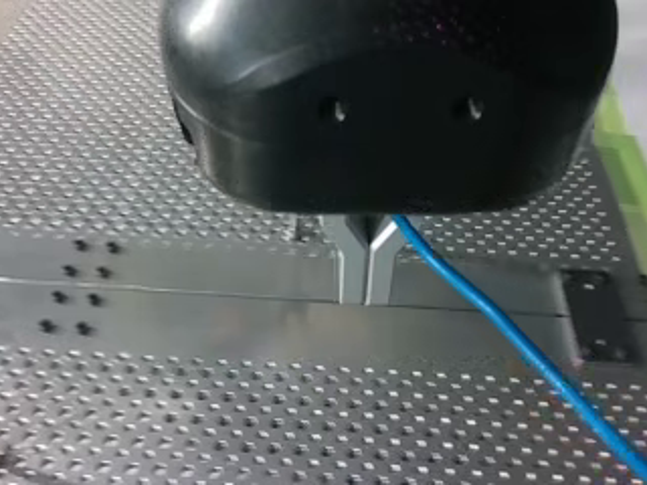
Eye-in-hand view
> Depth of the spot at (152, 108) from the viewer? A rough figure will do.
72 cm
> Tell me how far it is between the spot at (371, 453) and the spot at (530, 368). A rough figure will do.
16 cm
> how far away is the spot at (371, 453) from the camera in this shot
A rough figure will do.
45 cm
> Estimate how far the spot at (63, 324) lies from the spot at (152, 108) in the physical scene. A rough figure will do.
30 cm
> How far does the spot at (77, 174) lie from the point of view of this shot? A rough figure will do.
64 cm
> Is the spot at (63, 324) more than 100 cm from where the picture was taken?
no
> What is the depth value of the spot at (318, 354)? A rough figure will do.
51 cm
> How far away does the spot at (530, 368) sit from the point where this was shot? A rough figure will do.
51 cm
